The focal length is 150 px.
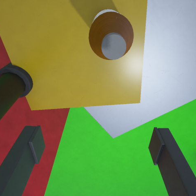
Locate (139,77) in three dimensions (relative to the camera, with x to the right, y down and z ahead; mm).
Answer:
(114, -56, 406)

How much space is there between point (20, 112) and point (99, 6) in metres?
0.551

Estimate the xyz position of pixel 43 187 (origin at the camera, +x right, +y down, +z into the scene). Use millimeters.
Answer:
(-206, 345, 578)

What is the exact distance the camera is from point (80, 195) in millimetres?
2043

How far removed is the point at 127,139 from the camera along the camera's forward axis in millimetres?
1441

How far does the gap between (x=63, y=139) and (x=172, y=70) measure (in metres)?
1.273

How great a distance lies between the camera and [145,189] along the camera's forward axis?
1947 millimetres

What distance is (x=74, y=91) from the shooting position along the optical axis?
1.425 ft

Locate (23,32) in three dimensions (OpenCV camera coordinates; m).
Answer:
(-0.173, -0.151, 0.352)

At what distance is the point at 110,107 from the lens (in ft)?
1.521

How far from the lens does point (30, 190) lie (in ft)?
1.744

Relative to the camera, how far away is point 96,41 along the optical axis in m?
0.210

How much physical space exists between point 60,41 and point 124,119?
0.301 m

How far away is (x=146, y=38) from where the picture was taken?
35.3 cm

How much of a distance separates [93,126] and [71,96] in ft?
3.112

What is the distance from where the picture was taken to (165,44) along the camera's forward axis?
0.358 metres
